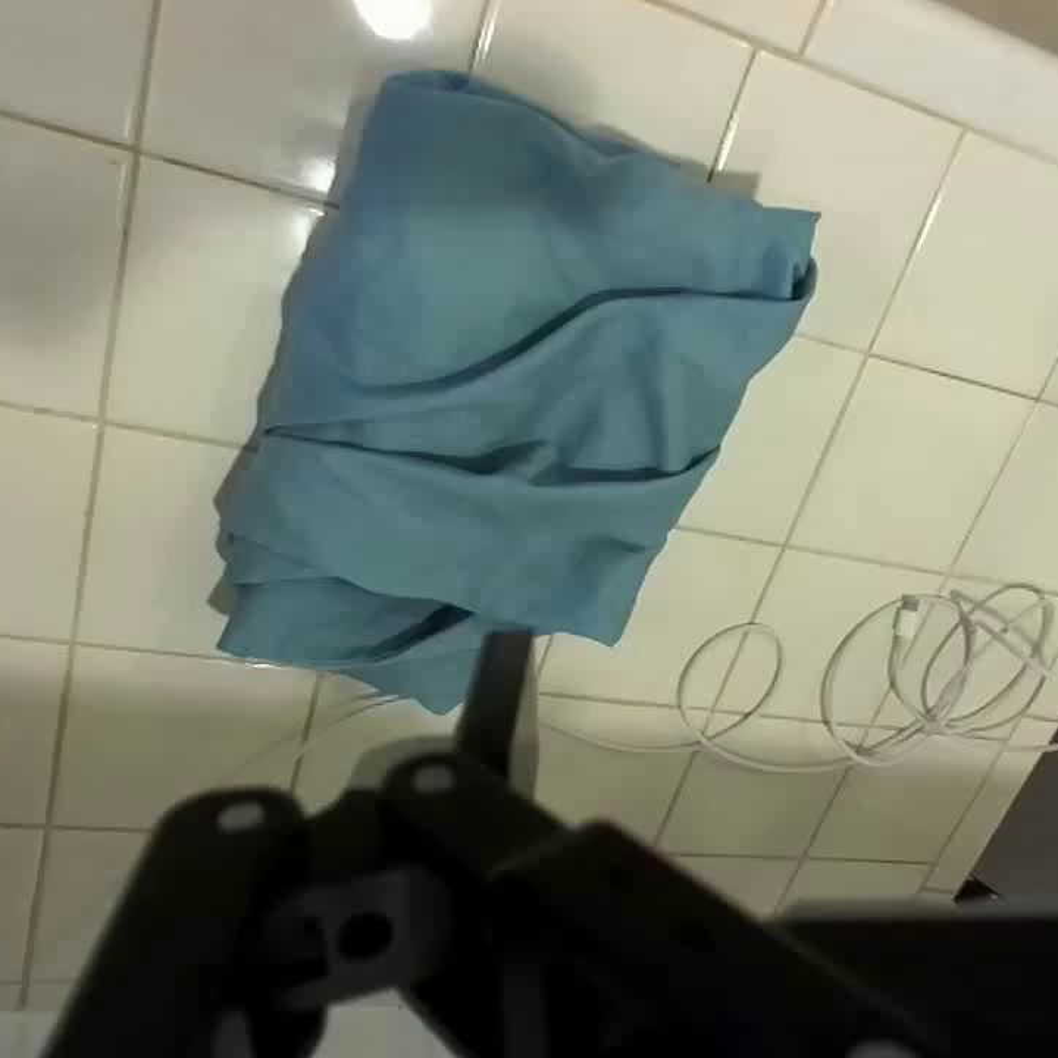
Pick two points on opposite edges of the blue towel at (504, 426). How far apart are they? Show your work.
Physical size ≈ 18.2 cm
Endpoints: (281, 338), (688, 499)
Size in pixels = √((688 - 281)² + (499 - 338)²) = 438 px
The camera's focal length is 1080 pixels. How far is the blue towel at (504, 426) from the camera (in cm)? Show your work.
Distance = focal length × physical size / size in pixels = 1080 × 18.2 / 438 = 44.9 cm
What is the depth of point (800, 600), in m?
0.614
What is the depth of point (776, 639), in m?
0.624
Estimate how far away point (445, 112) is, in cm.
38.5
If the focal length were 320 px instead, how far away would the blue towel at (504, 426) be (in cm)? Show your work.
Distance = focal length × physical size / size in pixels = 320 × 18.2 / 438 = 13.3 cm
